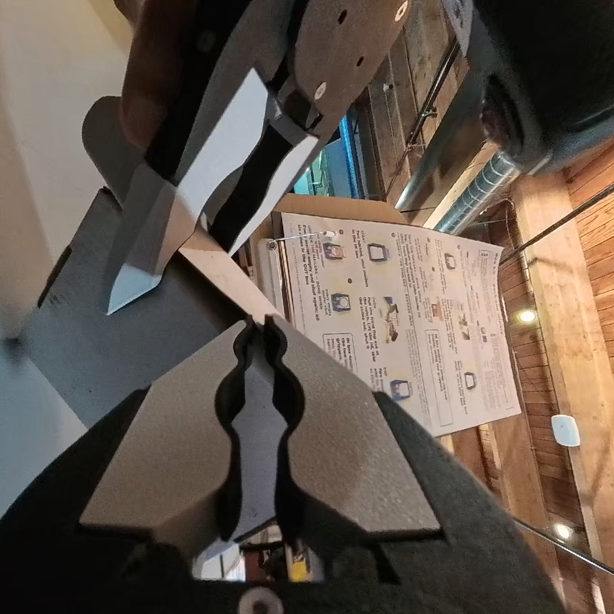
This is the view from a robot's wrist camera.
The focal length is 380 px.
From the camera, how far is the instruction sheet seen at (395, 315), in feet? -> 1.6
Is the point at (402, 388) at a shallower depth than the silver duct seen at (478, 189)? -> yes
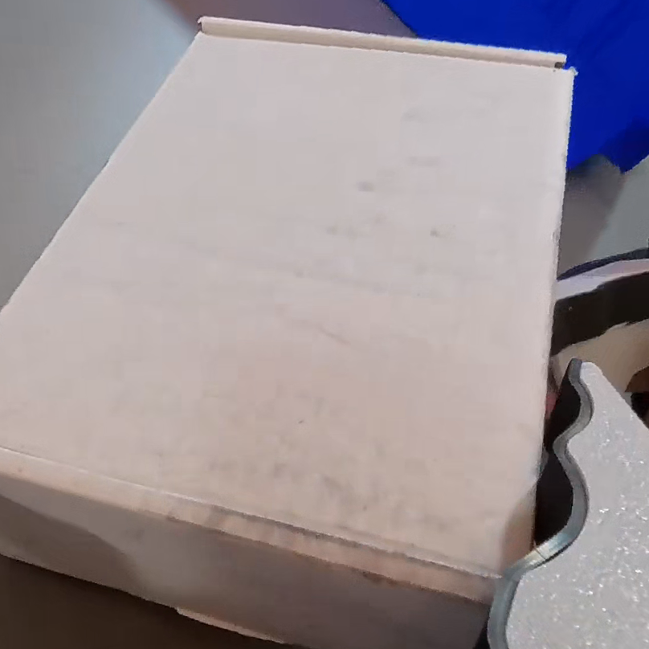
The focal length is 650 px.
From the camera, how far is the closed mailer box seen at (262, 310), in feet? -> 0.4
Is the point at (487, 136) at a shallower depth than the point at (180, 445)? -> no
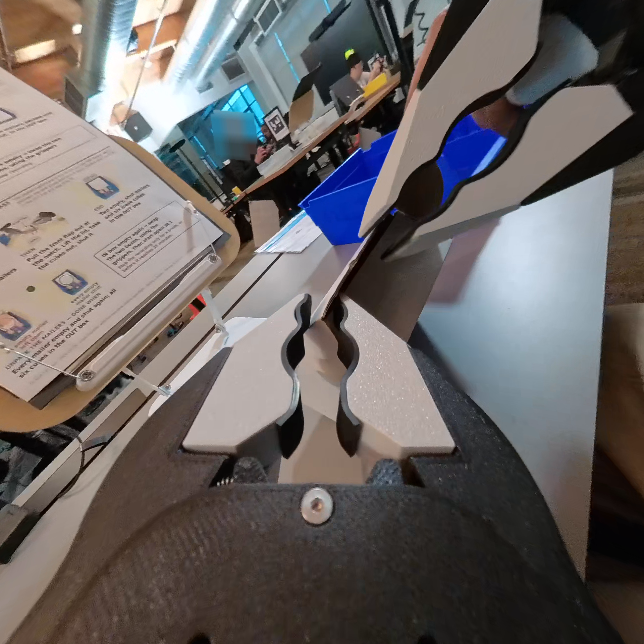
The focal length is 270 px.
From the camera, how far is the mailer box seen at (380, 289), in feet? -> 0.5
Is the wooden stand seen at (230, 231) at a shallower depth than the pale grey table seen at (505, 313)? -> no
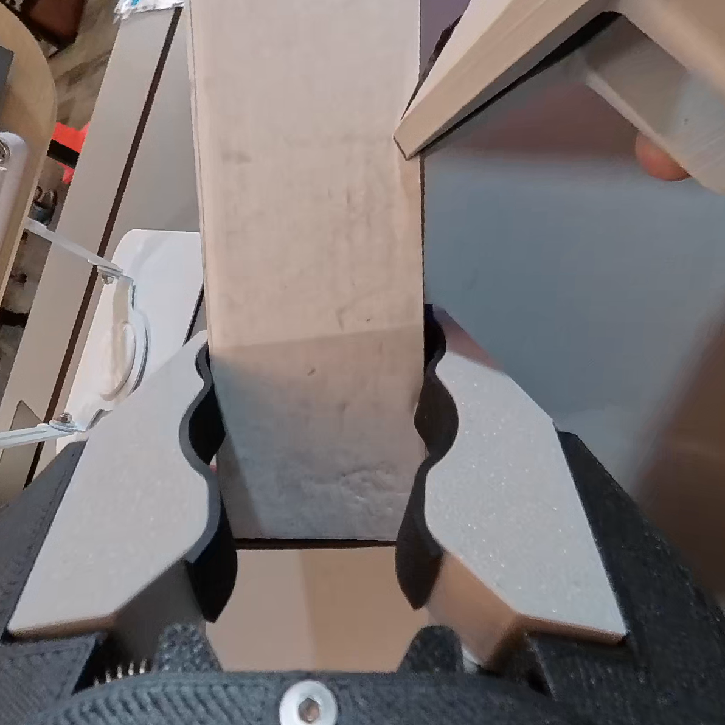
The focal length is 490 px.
From the camera, how far is the wooden board seen at (31, 69), in feet? -> 0.8
Is the point at (197, 296) at a shallower depth than the point at (222, 90)? -> no
